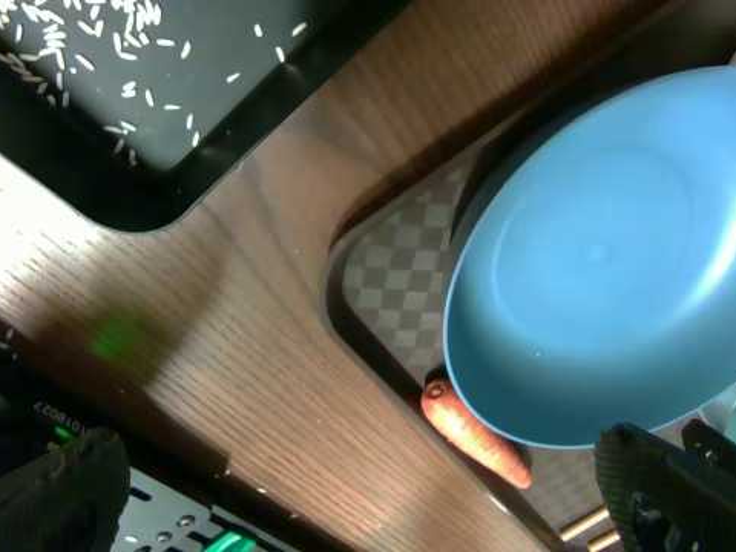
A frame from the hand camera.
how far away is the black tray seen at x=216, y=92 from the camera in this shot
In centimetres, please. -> 19.5 centimetres
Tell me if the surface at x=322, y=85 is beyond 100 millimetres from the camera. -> yep
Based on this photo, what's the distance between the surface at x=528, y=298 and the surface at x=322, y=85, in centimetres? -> 16.1 centimetres
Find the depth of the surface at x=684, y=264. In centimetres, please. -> 28.1 centimetres
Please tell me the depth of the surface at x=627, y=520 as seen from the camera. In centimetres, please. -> 8.4 centimetres
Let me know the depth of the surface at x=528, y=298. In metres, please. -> 0.277 metres
